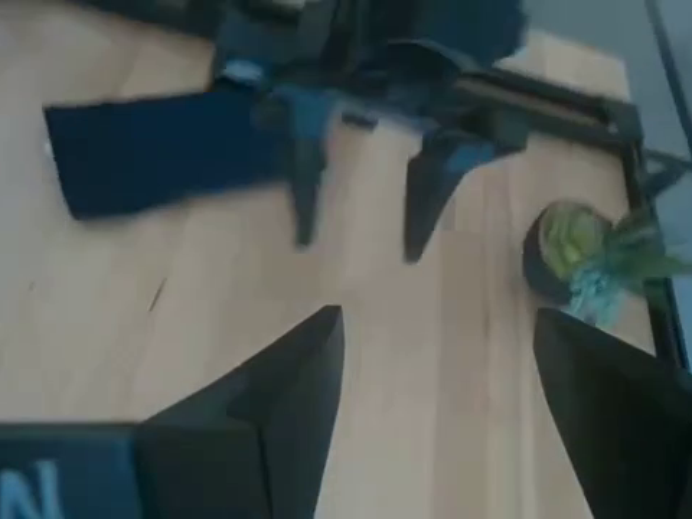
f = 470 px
measured distance the slab at [144, 150] to the spot at [121, 139] = 2.0 cm
distance camera to the slab at [144, 150] = 41.0 cm
depth reading for the spot at [372, 30] = 22.6 cm
the spot at [358, 78] depth value = 23.7 cm
